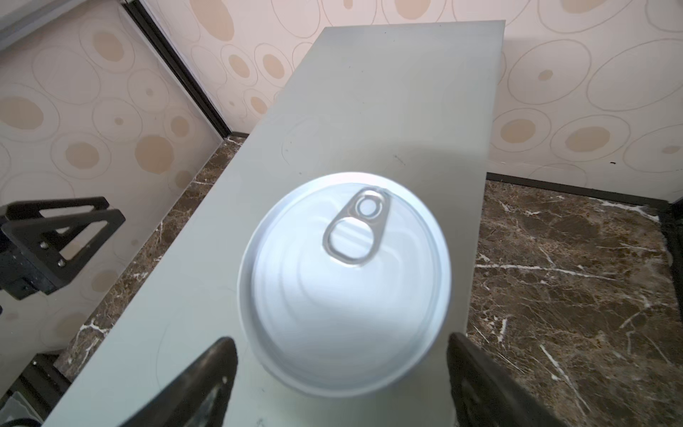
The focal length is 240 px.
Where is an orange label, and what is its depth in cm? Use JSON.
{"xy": [344, 281], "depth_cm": 14.4}
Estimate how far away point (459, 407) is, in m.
0.084
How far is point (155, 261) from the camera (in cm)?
63.6
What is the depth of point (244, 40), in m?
0.566
